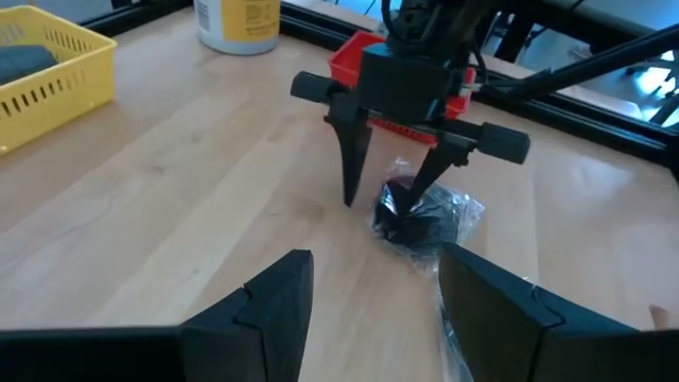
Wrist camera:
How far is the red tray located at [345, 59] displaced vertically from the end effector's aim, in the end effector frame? 67 mm up
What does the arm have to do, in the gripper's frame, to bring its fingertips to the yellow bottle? 139 mm left, 112 mm up and 372 mm forward
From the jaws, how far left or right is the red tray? 8 mm left
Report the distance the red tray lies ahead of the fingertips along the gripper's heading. ~328 mm
